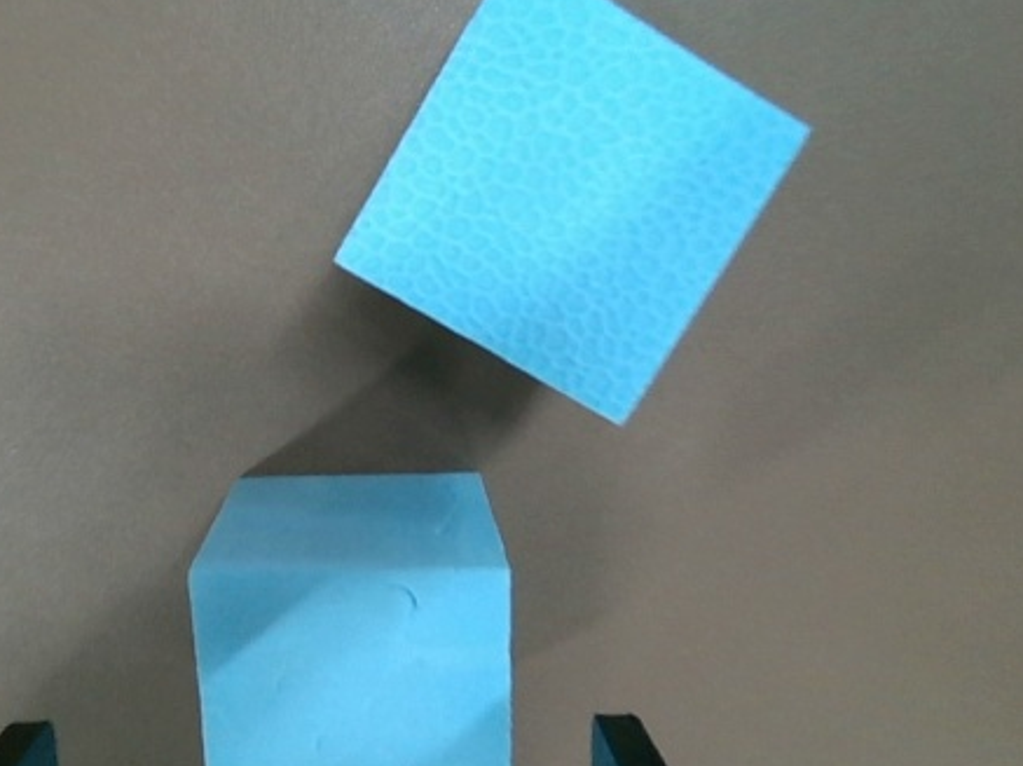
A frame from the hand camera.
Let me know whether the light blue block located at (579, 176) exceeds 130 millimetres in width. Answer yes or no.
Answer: no
